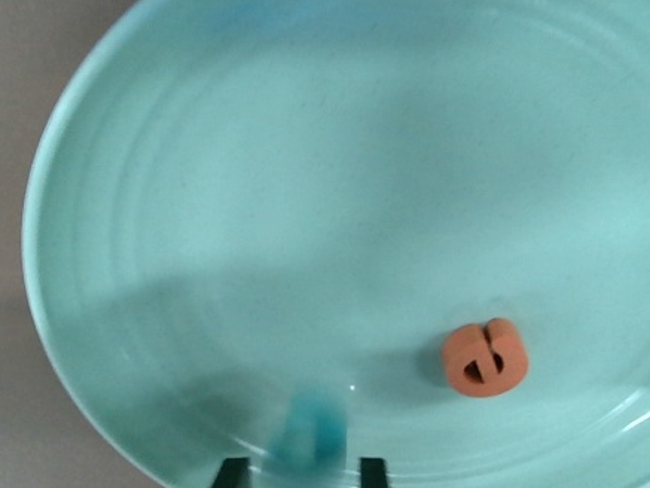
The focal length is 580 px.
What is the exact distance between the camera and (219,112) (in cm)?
13.8

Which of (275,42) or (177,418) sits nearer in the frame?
(275,42)

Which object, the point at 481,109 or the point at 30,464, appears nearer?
the point at 481,109

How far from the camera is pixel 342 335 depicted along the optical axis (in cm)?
17.5

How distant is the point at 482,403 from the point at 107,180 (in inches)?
5.20

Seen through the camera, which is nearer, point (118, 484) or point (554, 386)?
point (554, 386)

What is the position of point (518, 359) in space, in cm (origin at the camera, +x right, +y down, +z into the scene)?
(5.8, 3.5, 17.0)

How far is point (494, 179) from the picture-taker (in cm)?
14.6

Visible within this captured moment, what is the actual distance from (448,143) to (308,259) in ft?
0.161

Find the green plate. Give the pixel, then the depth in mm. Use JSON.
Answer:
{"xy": [156, 103], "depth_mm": 132}

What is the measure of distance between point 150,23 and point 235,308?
8.4 centimetres

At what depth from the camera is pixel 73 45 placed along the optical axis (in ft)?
0.451

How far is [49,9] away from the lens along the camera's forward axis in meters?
0.134

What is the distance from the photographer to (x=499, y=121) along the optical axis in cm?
13.8

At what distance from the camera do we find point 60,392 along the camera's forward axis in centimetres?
19.7

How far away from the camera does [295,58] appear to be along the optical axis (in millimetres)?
131

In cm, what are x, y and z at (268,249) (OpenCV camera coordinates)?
(-1.5, 0.2, 16.0)
